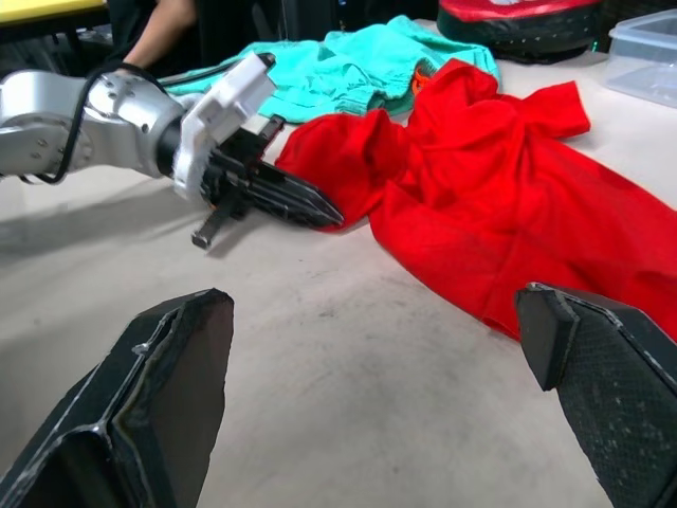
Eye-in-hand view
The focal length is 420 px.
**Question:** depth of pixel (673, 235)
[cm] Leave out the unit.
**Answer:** 24.4

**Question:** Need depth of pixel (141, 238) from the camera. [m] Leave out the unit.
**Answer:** 0.301

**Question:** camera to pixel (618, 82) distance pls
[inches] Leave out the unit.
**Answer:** 17.6

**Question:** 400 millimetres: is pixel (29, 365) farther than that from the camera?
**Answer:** no

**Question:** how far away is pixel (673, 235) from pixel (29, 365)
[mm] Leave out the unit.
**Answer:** 376

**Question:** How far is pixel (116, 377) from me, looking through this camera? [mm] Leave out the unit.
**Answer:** 62

